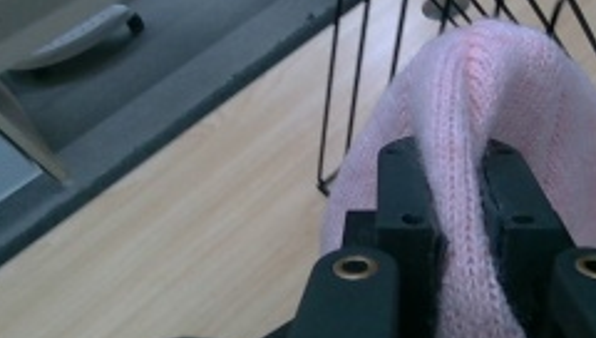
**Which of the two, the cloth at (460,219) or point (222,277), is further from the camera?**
Point (222,277)

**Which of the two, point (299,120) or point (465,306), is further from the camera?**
Point (299,120)

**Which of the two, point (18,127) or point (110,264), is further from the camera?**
Point (18,127)

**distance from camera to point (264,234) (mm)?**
Around 424 mm

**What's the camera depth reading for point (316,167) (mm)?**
Around 449 mm

